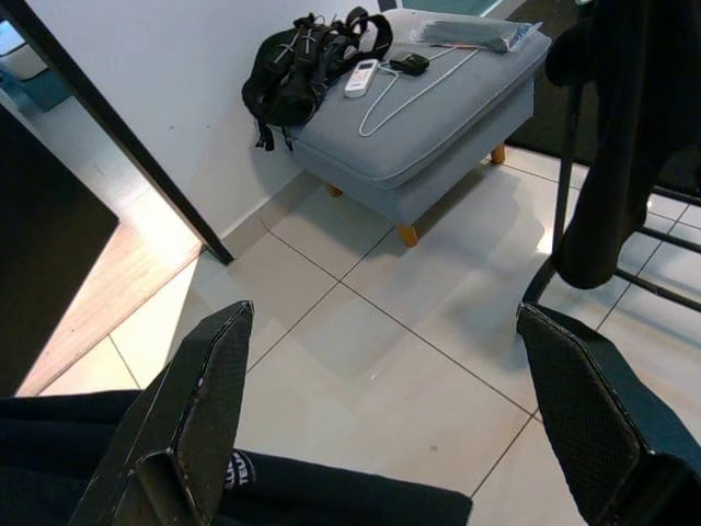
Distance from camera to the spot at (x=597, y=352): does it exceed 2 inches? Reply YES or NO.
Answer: YES
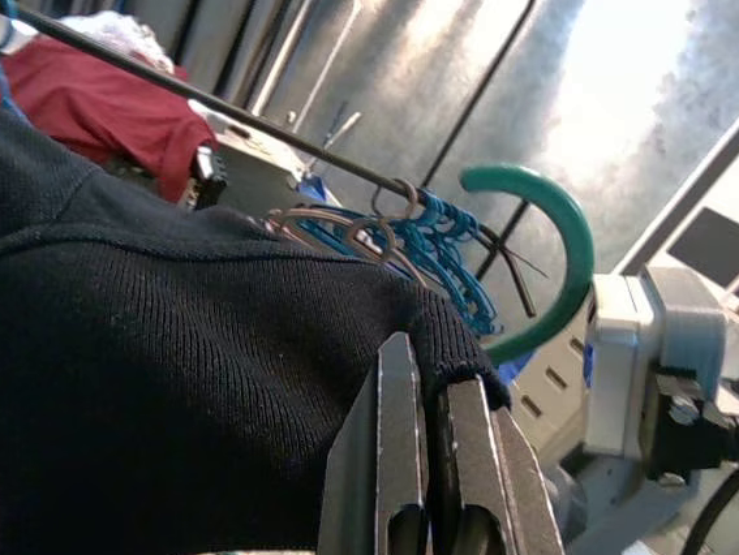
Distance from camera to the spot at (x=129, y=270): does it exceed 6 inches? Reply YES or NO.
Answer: NO
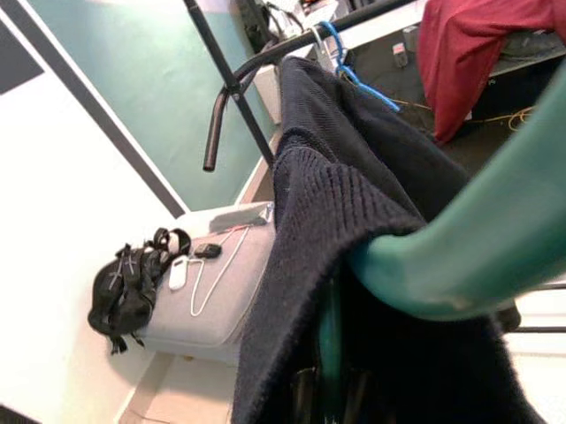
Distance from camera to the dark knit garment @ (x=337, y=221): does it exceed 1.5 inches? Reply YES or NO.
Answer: YES
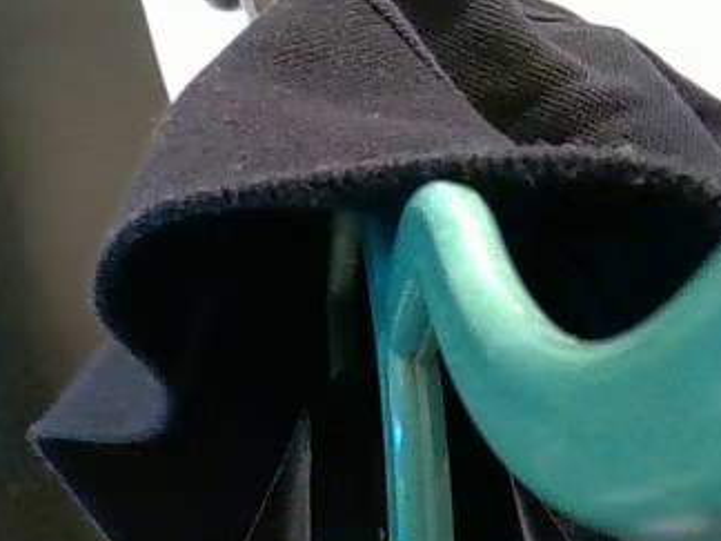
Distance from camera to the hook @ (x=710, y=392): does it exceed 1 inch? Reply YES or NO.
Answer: YES
